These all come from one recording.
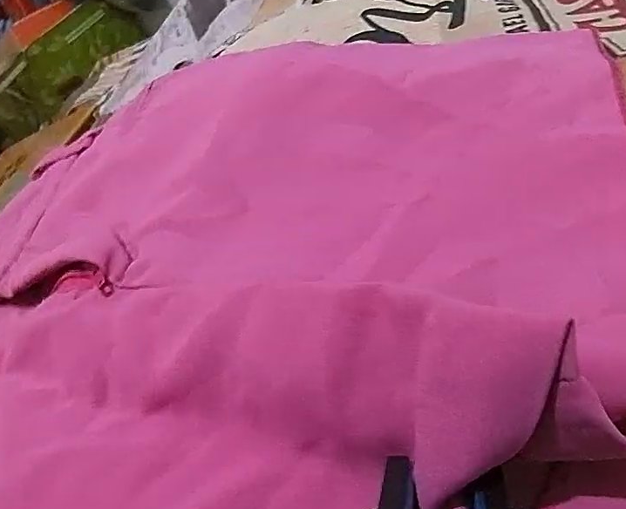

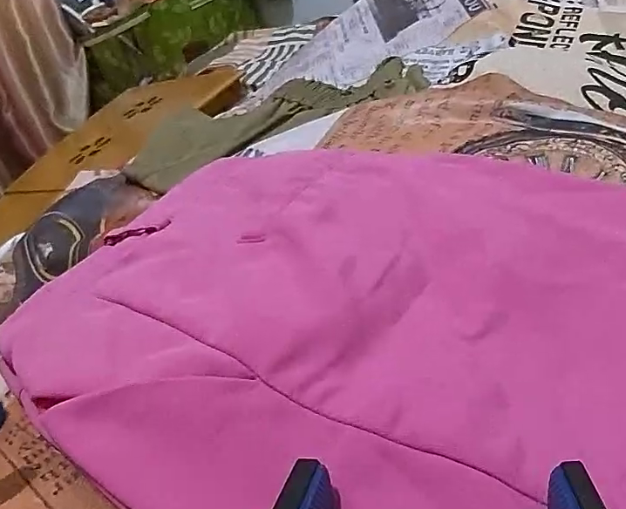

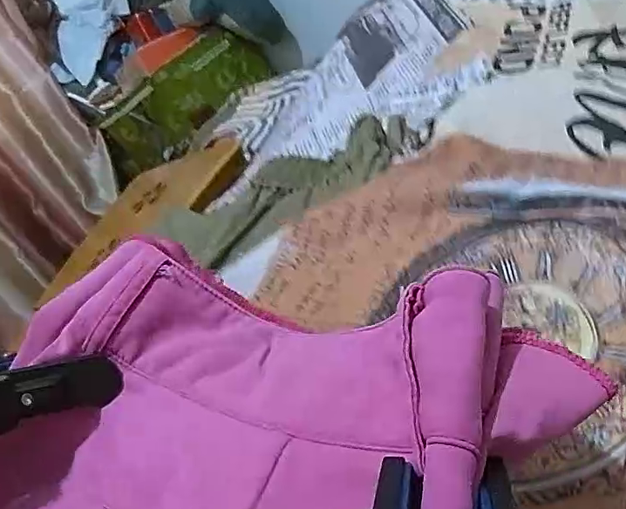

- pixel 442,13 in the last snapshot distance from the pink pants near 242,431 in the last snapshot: 0.556 metres.
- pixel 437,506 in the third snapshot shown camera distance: 0.099 metres.
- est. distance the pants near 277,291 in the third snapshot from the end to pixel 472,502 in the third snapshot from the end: 0.067 metres.
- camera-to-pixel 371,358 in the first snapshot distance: 0.112 metres.
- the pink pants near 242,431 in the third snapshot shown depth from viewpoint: 0.162 metres.
